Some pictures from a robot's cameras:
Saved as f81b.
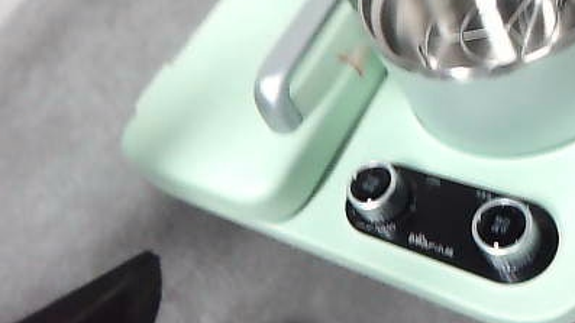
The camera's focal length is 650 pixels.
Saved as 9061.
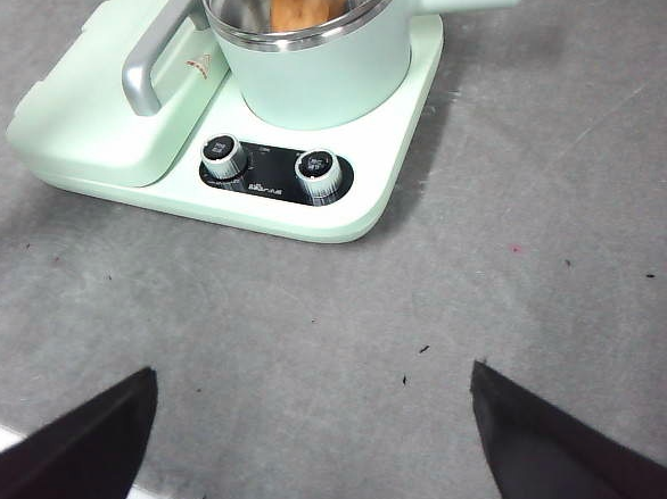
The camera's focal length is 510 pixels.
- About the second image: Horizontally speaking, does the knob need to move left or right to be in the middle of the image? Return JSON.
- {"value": "right"}
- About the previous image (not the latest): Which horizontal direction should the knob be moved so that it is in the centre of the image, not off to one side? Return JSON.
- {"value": "left"}
